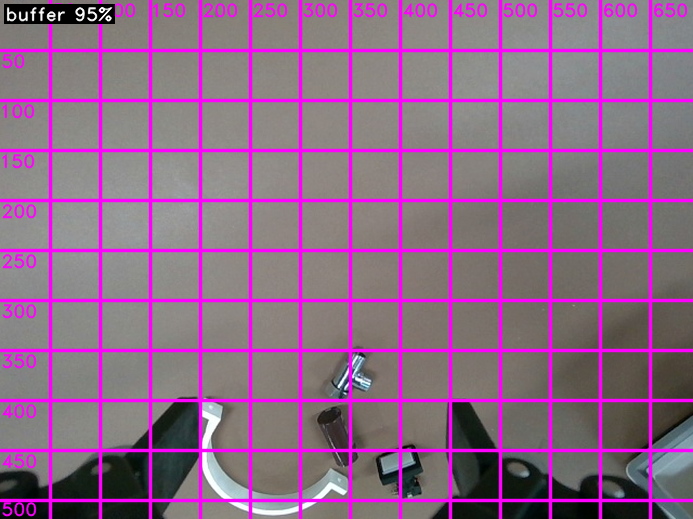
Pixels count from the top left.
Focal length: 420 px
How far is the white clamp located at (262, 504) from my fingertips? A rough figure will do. The white clamp located at (262, 504) is 416 millimetres away.
